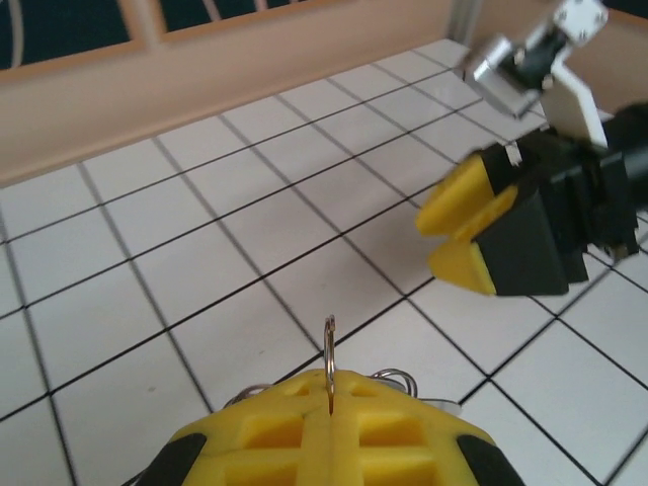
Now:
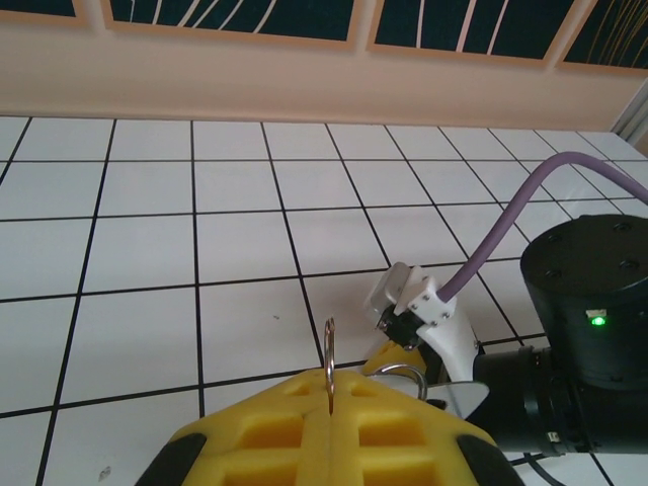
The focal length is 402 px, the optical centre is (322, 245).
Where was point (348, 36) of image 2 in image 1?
[133, 35]
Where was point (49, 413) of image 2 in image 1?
out of view
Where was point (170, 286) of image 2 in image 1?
[20, 408]
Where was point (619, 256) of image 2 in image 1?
moved
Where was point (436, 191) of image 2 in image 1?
[291, 169]
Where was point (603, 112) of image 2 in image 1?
[431, 21]
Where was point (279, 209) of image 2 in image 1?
[126, 259]
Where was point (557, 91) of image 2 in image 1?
[379, 16]
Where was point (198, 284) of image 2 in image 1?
[54, 390]
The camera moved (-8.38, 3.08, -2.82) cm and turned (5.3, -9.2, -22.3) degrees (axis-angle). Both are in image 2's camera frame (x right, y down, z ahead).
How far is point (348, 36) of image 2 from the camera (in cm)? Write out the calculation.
In image 1: (133, 35)
Lens distortion: small
Without the rotation = (133, 35) rotated by (-5.3, 9.2, 22.3) degrees = (289, 49)
Disparity in x = 289 - 348 = -59 px
Pixels from centre = 289 - 322 = -33 px
Depth = (focal length * move right - pixels from centre * move ahead) / disparity = (402 * (-8.38) - (-33) * (-2.82)) / (-59) = (-3368.76 - 93.06) / (-59) = -3461.82 / (-59) = 58.7 cm
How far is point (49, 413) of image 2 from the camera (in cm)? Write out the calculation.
In image 1: out of view, so can't triangulate
Estimated depth ≈ 27.9 cm
